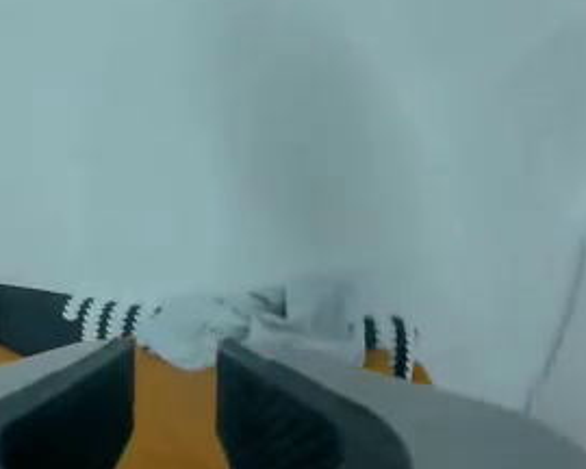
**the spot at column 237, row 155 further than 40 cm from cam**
Yes.

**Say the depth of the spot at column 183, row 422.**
54 cm.

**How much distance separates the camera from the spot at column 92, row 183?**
63 cm.

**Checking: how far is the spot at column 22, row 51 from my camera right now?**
51 cm.

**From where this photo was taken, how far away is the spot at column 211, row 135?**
61 cm.

